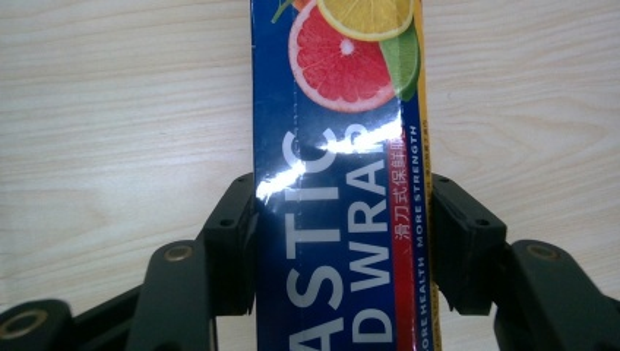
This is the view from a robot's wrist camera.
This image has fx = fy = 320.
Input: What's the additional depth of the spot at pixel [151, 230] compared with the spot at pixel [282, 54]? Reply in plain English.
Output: Estimated 98 millimetres.
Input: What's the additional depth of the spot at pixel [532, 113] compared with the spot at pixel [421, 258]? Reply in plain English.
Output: Estimated 134 millimetres.
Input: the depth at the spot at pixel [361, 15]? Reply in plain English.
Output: I'd estimate 80 millimetres.
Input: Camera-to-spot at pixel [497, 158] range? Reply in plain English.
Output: Estimated at 204 millimetres.
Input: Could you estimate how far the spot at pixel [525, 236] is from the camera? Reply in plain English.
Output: It's roughly 203 millimetres from the lens.
